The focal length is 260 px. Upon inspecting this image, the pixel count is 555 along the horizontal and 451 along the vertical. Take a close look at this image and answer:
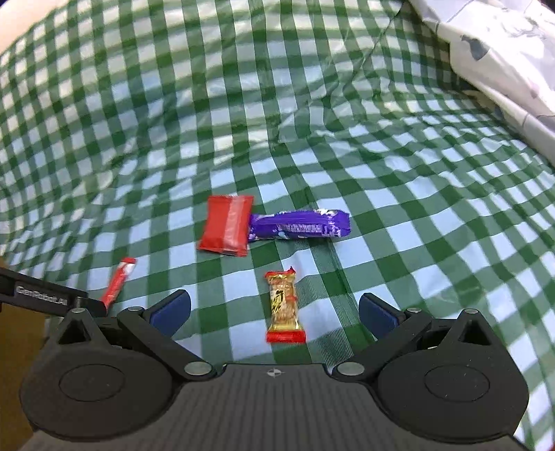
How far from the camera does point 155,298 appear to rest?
0.241 m

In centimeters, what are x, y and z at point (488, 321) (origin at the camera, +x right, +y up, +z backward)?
(18.9, -7.8, -16.0)

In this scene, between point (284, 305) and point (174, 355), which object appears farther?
point (284, 305)

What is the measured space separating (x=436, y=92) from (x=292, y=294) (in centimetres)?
58.3

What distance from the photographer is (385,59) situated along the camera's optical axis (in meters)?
0.421

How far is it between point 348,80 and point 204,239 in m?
0.390

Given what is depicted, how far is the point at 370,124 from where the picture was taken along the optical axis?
15.80 inches

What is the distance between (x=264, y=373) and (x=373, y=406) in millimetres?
27

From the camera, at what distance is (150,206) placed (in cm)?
33.9

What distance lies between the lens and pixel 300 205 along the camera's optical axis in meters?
0.294

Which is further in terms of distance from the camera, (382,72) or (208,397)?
(382,72)

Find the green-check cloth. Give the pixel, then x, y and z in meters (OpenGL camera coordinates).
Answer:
(399, 194), at (0.148, 0.044, -0.282)

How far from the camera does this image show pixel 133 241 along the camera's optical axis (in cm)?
30.0

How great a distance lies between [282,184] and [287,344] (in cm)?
19.9

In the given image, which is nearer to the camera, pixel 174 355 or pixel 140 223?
pixel 174 355

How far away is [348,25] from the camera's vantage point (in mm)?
382

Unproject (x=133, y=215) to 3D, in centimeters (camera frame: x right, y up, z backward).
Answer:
(-20.1, 2.3, -33.3)

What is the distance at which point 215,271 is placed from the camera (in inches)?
10.12
